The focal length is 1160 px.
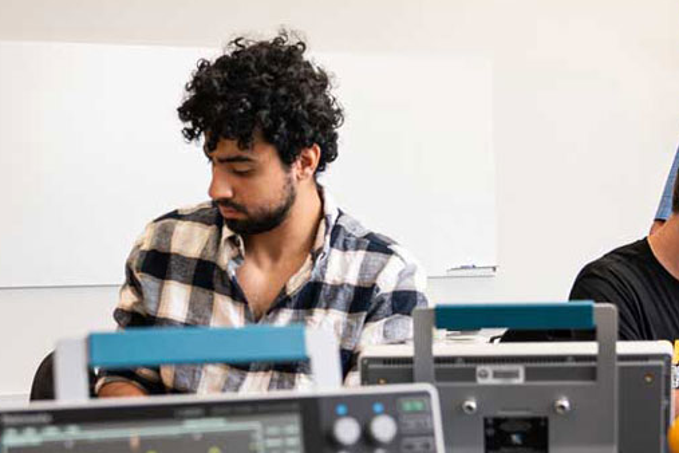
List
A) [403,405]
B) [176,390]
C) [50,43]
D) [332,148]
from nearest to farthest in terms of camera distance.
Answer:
[403,405] → [176,390] → [332,148] → [50,43]

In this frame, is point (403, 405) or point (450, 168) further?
point (450, 168)

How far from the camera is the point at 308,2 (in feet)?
15.0

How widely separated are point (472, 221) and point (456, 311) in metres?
3.39

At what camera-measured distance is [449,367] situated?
4.33 ft

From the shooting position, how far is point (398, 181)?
457 cm

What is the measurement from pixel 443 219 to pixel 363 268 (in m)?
2.72

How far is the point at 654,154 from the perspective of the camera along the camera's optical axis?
5.00 metres

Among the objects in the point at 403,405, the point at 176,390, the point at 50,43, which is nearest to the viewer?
the point at 403,405

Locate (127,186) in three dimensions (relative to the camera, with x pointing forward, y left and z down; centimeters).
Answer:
(427, 77, -14)

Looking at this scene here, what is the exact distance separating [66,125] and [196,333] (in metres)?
3.33

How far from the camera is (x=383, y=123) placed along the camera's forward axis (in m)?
4.56

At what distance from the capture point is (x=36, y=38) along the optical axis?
4208 millimetres

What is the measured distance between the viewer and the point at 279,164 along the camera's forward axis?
6.54ft

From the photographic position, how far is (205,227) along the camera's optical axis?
202 cm

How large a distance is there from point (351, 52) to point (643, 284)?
2.52 m

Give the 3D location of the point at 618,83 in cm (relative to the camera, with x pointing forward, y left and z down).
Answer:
(496, -119, -61)

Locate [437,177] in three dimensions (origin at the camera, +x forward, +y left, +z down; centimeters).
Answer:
(461, -39, -19)

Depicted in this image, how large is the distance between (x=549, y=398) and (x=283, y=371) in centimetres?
63

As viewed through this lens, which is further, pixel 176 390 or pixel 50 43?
pixel 50 43

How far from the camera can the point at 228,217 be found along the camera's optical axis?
1.94 m

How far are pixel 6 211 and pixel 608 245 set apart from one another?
2431mm

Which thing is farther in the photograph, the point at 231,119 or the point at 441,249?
the point at 441,249
